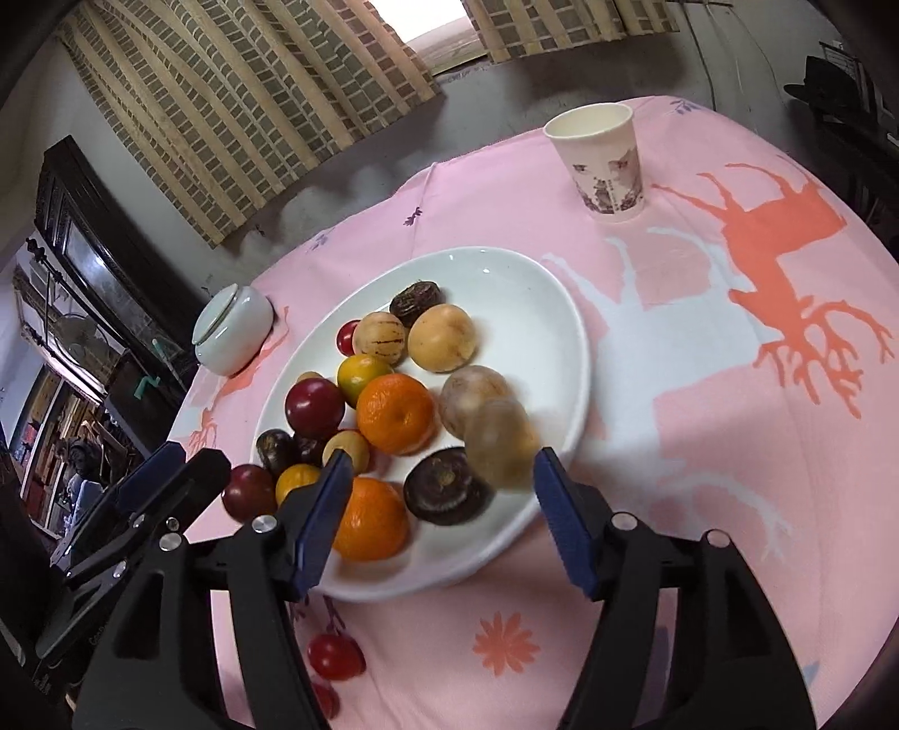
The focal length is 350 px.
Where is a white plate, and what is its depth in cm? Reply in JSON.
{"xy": [532, 336], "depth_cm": 20.4}
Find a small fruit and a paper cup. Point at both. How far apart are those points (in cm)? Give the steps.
Small fruit: at (441, 338), depth: about 20.9 cm
Paper cup: at (594, 140), depth: about 17.5 cm
Gap across the image: about 16.4 cm
Depth gap = 20.9 - 17.5 = 3.4 cm
Straight-line distance = sqrt(gap across the image^2 + depth gap^2) = sqrt(16.4^2 + 3.4^2) = 16.7 cm
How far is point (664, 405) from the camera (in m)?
0.144
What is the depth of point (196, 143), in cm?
66.1
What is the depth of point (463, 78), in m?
0.631
